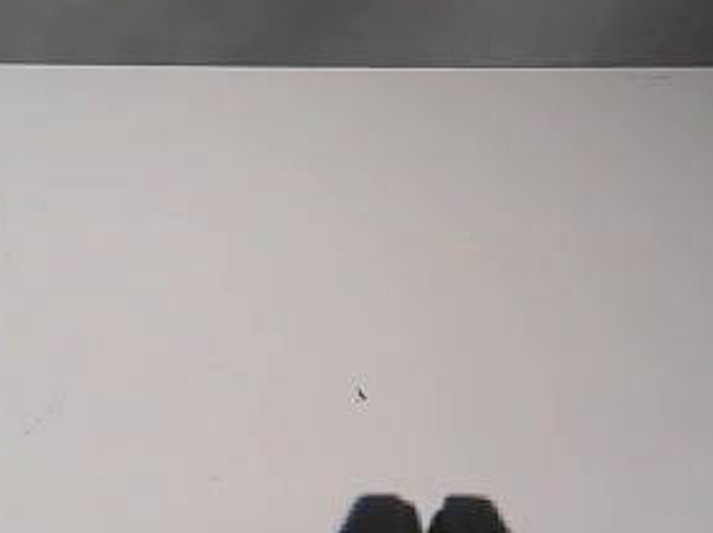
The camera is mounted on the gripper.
- depth at the spot at (x=408, y=223): 53.6 cm
- depth margin the spot at (x=183, y=71) over the spot at (x=448, y=473): 27.3 cm
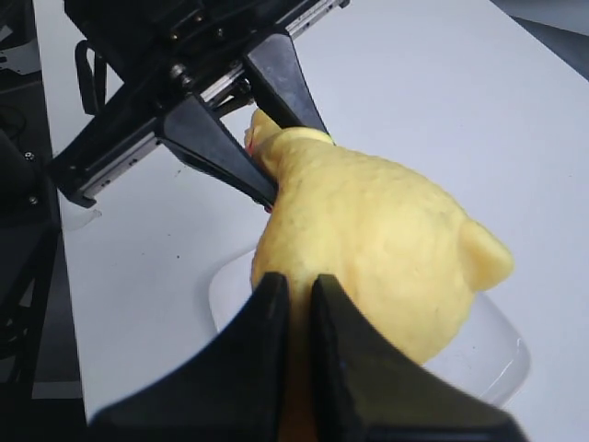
- depth at the spot at (x=494, y=324): 43.3 cm
- depth margin the spot at (x=18, y=254) over the spot at (x=209, y=43): 30.3 cm
